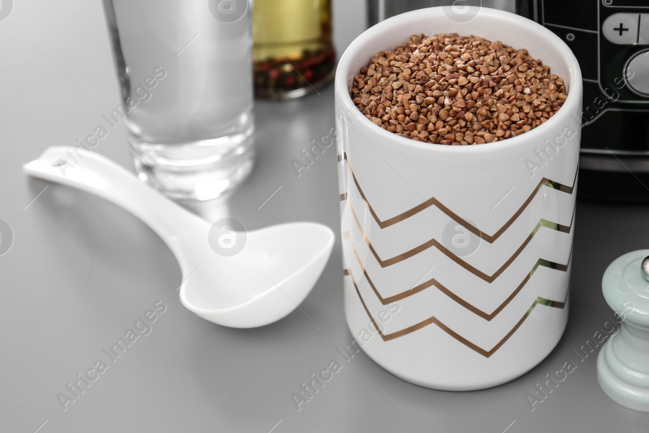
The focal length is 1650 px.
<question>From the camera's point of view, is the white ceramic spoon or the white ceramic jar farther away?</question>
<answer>The more distant is the white ceramic spoon.</answer>
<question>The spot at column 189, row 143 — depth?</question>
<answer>That's 75.1 cm.</answer>
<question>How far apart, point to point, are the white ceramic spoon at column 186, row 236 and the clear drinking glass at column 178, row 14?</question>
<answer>Somewhere around 9.7 cm.</answer>
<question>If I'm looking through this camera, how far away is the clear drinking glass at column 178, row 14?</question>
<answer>It's roughly 71.7 cm from the lens.</answer>
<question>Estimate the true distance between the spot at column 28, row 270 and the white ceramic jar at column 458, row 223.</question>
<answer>I get 21.8 cm.</answer>
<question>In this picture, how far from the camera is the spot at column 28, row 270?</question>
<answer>It's roughly 72.5 cm from the lens.</answer>
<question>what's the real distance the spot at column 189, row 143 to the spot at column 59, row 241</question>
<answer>Approximately 7.3 cm.</answer>
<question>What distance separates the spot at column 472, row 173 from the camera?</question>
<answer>That's 59.2 cm.</answer>
